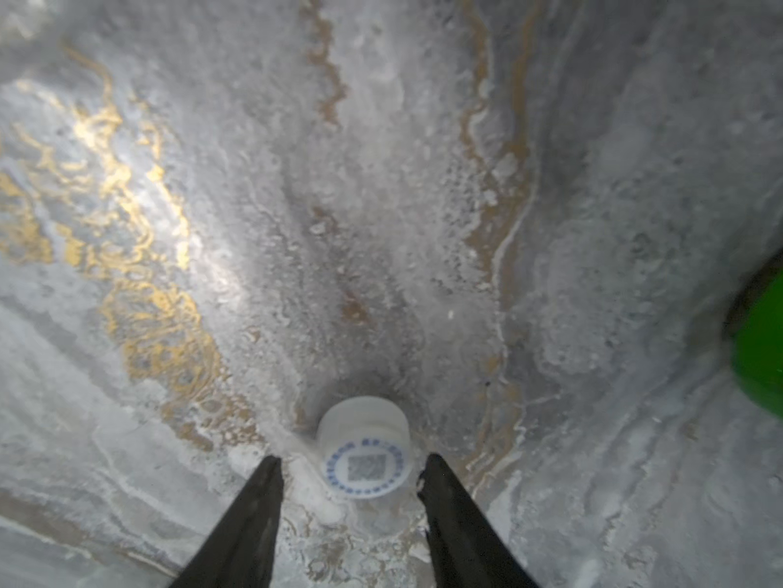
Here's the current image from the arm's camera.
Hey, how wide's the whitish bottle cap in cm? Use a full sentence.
The true width of the whitish bottle cap is 2.9 centimeters.
